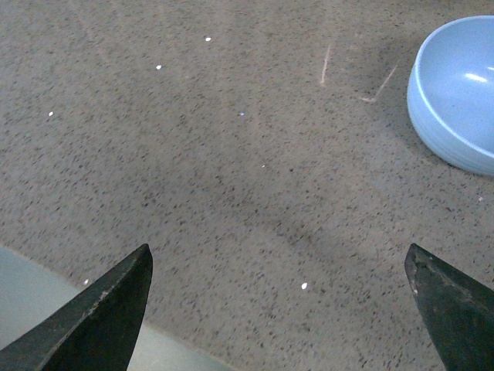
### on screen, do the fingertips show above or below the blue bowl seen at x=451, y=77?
below

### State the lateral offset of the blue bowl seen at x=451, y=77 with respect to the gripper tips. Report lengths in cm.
right 18.2 centimeters

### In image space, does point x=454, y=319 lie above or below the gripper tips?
below

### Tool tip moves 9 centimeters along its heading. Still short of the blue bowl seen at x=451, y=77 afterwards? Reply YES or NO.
YES

